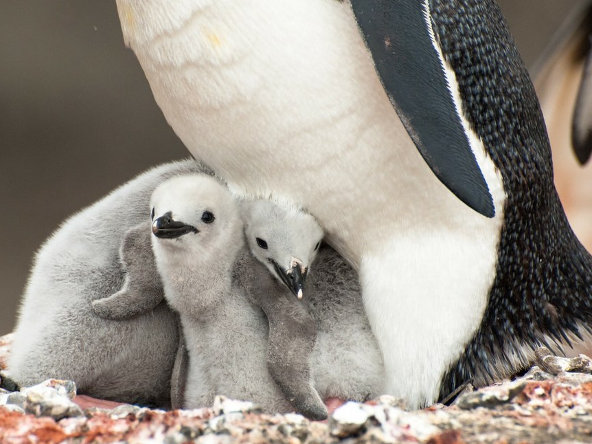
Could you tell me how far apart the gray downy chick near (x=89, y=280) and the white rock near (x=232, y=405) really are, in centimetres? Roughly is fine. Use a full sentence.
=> The distance separating the gray downy chick near (x=89, y=280) and the white rock near (x=232, y=405) is roughly 20 centimetres.
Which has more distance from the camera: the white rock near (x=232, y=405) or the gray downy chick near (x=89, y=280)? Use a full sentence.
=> Between the gray downy chick near (x=89, y=280) and the white rock near (x=232, y=405), the one lying at greater depth is the gray downy chick.
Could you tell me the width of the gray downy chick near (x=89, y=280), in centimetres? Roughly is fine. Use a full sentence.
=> Width-wise, the gray downy chick near (x=89, y=280) comes in at 11 centimetres.
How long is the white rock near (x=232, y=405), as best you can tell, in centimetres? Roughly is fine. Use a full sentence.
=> The span of the white rock near (x=232, y=405) along its longest direction is 3 centimetres.
